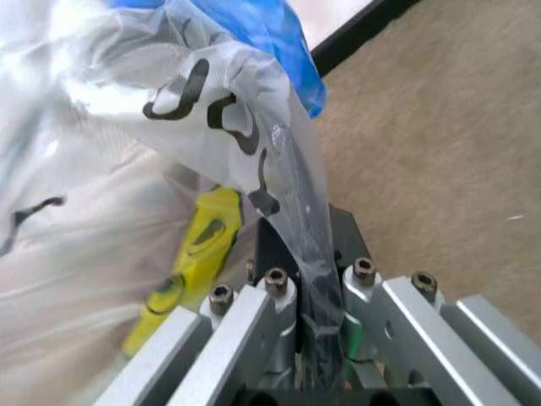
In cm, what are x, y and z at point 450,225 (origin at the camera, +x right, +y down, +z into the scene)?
(23.1, 1.7, 34.1)

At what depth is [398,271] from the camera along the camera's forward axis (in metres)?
0.35

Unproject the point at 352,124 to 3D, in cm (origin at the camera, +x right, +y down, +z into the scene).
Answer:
(14.1, -10.1, 44.7)

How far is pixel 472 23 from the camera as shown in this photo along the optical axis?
1.312 feet

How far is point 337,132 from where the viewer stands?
0.46 m

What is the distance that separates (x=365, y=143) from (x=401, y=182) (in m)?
0.07

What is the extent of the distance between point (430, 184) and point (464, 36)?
186mm

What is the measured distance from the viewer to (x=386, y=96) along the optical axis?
43.3 centimetres

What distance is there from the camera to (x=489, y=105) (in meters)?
0.36

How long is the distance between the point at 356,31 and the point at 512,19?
0.688 feet

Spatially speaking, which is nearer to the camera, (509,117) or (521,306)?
(521,306)

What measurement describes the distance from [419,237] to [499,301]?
0.308 feet

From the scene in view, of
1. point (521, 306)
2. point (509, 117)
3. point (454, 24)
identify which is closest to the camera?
point (521, 306)

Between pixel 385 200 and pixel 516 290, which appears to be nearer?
pixel 516 290

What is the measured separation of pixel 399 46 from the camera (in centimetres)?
44.5

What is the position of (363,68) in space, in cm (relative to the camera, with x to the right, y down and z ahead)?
(16.5, -17.7, 46.4)

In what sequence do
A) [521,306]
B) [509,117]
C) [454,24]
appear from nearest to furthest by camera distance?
[521,306], [509,117], [454,24]

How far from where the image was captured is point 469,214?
33.5 centimetres

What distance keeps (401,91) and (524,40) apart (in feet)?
0.50

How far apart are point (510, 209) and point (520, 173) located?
0.119 ft

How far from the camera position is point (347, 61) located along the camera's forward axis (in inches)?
18.94

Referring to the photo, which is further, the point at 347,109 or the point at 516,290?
the point at 347,109

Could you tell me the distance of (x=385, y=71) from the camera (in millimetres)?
444
